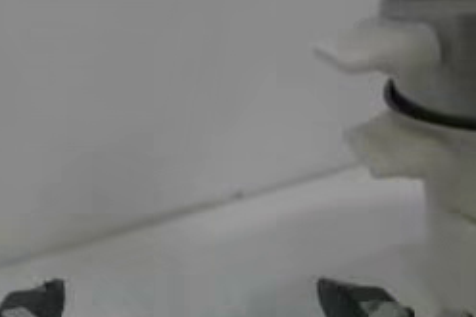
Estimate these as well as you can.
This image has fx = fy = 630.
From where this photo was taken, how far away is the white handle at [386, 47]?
31.2 cm
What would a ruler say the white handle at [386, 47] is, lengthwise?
5.7 cm
